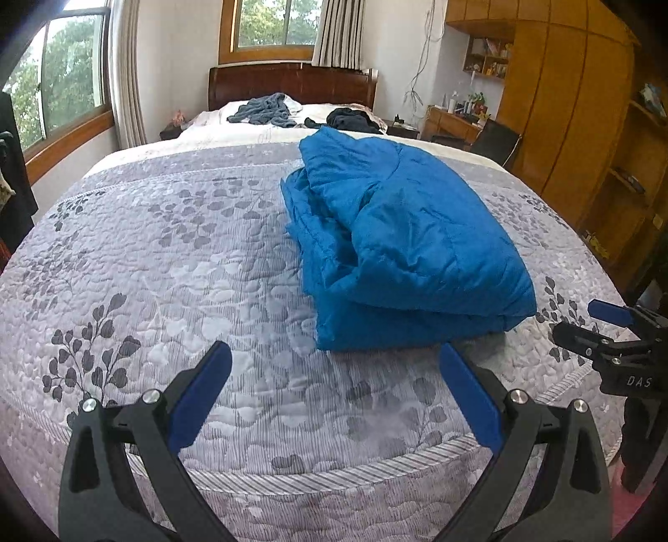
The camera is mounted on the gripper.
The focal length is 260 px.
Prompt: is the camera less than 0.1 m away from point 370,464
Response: no

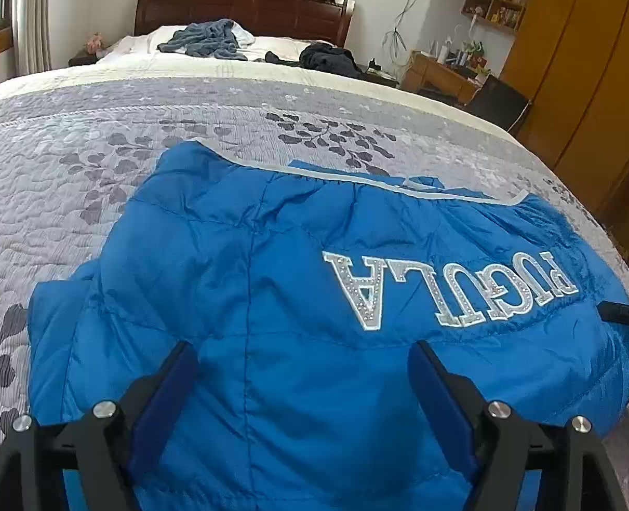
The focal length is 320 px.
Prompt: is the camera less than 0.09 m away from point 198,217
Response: no

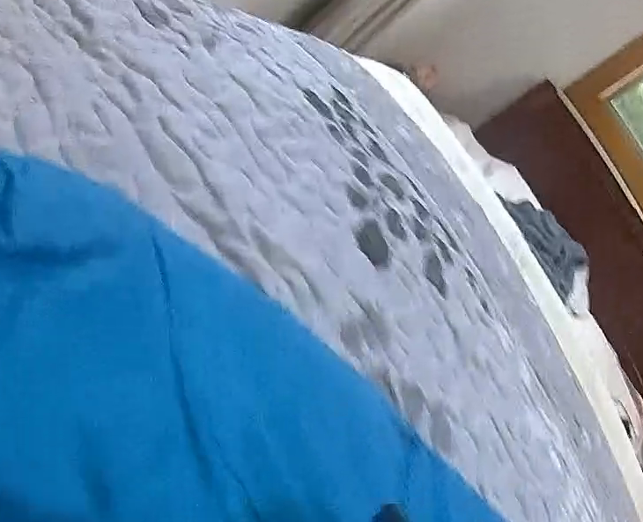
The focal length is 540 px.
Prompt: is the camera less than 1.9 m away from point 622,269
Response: no

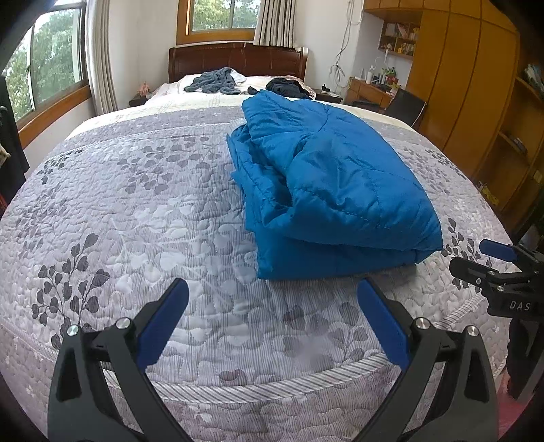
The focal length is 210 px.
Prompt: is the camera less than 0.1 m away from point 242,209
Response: no

